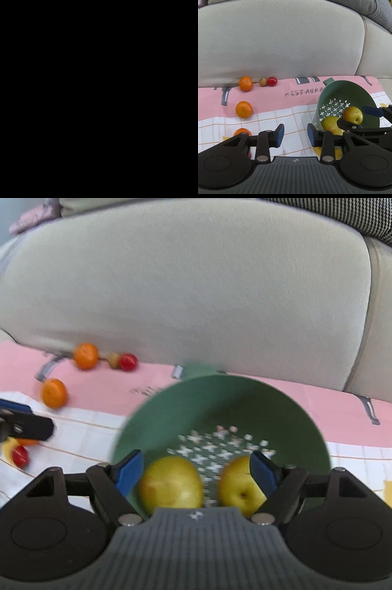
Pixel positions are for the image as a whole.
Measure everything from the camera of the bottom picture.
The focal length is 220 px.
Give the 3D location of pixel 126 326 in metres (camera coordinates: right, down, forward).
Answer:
(-0.113, -0.111, 0.346)

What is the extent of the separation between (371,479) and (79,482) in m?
0.321

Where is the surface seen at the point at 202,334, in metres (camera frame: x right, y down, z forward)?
(0.009, -0.089, 0.333)

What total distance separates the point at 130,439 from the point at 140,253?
0.884ft

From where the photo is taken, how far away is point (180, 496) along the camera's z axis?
0.185 m

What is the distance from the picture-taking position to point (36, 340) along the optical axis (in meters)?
0.396

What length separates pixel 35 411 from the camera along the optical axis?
0.296 m

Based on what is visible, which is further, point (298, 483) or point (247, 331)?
point (247, 331)

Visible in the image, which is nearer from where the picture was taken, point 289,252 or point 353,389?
point 289,252

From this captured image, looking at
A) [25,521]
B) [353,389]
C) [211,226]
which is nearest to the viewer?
[25,521]

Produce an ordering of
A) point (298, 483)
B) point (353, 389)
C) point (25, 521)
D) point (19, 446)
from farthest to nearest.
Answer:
point (353, 389) > point (19, 446) > point (298, 483) > point (25, 521)

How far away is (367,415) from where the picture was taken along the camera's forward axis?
0.934 feet

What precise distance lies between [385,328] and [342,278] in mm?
111

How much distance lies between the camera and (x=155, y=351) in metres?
0.361

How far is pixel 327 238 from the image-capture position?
0.236m

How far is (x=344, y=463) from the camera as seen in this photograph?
0.777ft

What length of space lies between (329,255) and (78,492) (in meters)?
0.383

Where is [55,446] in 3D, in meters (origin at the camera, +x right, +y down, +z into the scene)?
(-0.192, 0.070, 0.262)

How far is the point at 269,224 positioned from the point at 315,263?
3.38 inches

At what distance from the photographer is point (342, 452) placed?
0.813 feet

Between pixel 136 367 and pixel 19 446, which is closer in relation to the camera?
pixel 19 446

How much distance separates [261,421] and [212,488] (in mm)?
93

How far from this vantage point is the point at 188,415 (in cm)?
25.6
